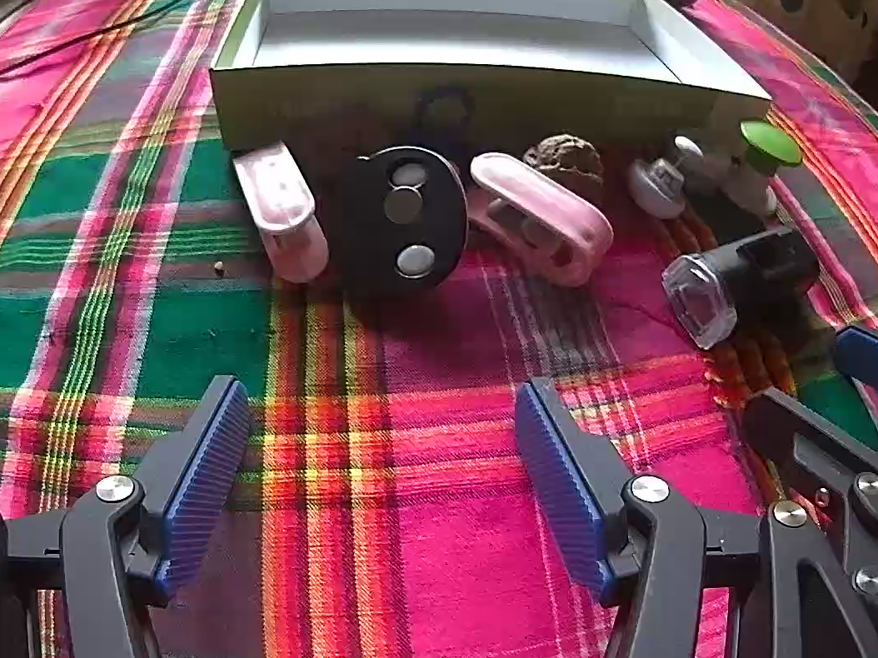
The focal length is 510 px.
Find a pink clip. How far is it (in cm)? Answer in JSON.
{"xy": [536, 217], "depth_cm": 14.0}
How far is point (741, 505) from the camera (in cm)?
9.9
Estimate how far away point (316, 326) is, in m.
0.140
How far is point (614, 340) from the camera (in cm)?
13.7
